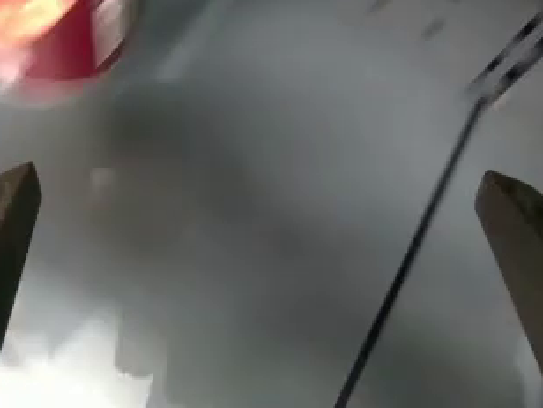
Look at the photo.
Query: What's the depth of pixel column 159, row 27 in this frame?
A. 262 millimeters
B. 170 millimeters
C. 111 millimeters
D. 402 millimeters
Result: A
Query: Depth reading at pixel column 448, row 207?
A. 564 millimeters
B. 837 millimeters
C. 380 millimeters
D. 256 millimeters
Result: D
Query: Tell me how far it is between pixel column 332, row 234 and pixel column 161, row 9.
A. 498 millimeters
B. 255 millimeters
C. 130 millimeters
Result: C
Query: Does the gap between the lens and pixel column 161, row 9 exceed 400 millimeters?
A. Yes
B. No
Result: B
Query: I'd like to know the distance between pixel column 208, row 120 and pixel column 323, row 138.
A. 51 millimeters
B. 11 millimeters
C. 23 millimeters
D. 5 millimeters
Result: A
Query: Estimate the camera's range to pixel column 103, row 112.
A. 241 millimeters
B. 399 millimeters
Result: A
